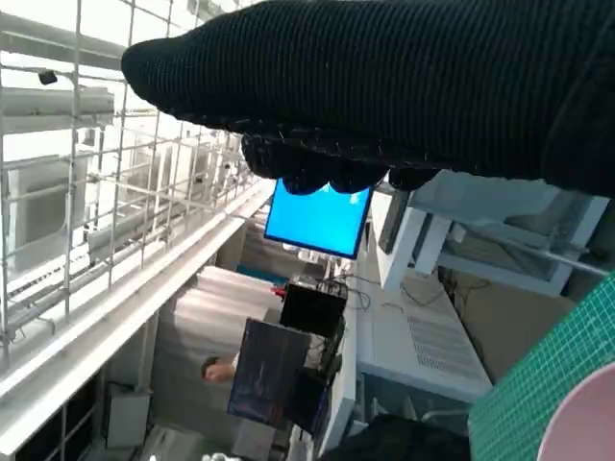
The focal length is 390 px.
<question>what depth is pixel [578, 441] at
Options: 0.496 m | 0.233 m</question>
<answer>0.233 m</answer>
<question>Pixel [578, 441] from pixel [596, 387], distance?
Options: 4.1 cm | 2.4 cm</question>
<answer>4.1 cm</answer>
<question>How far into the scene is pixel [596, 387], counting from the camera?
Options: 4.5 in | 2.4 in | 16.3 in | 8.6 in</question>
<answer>8.6 in</answer>
